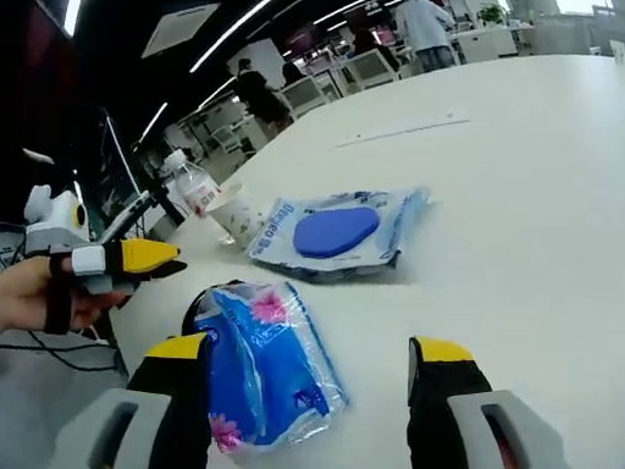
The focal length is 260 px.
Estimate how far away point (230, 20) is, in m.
3.232
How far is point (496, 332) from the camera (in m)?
0.120
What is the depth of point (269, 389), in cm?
14.4
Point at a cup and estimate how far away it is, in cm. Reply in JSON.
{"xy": [231, 209], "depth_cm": 32.8}
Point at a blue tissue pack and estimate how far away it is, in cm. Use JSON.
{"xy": [275, 387], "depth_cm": 14.4}
